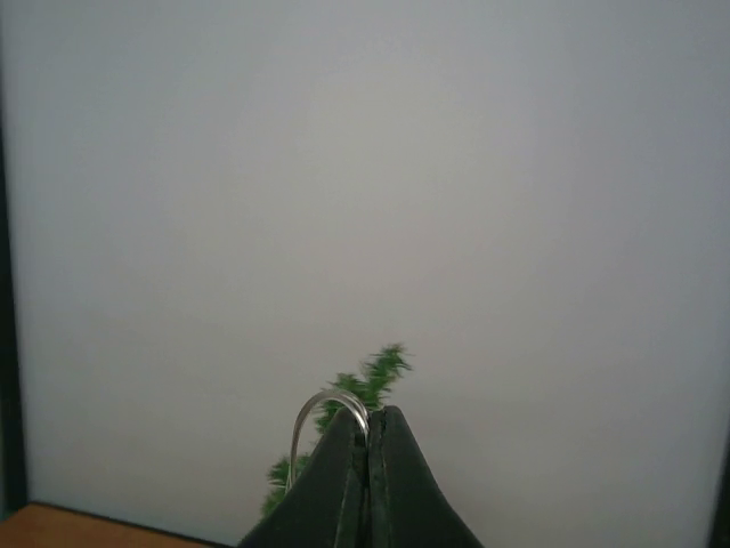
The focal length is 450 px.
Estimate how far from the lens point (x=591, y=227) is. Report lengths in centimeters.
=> 60.2
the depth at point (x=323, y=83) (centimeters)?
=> 64.8
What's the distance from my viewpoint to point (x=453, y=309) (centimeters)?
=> 65.6
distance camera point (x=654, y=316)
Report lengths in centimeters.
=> 60.2
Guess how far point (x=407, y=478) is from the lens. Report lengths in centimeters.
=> 6.6
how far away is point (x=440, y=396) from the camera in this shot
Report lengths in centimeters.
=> 67.8
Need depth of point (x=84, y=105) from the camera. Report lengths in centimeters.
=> 73.2
